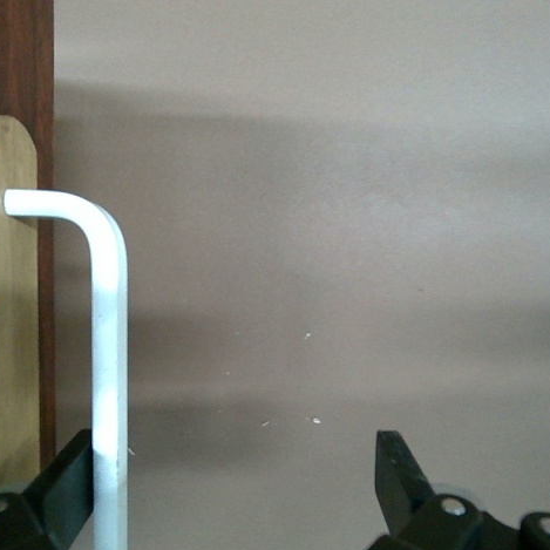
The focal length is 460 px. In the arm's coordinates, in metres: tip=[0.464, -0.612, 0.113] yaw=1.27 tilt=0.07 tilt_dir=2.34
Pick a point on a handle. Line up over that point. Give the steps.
Handle: pixel (109, 352)
Where the gripper would land: (248, 380)
Error right in the image ~ -0.035 m
Error up in the image ~ 0.046 m
Image right, in the arm's axes = (cos(yaw), sin(yaw)) = (cos(1.27), sin(1.27)) = (0.296, 0.955)
Image up, in the arm's axes = (-sin(yaw), cos(yaw)) = (-0.955, 0.296)
Move = error right * image right + error up * image up = -0.035 * (0.296, 0.955) + 0.046 * (-0.955, 0.296) = (-0.054, -0.020) m
Target = tip + move = (0.464, -0.612) + (-0.054, -0.020) = (0.410, -0.632) m
Length of the move = sqrt((-0.054)**2 + (-0.020)**2) = 0.058 m
Lined up before the move (within 0.02 m)? 0.058 >= 0.02, so no
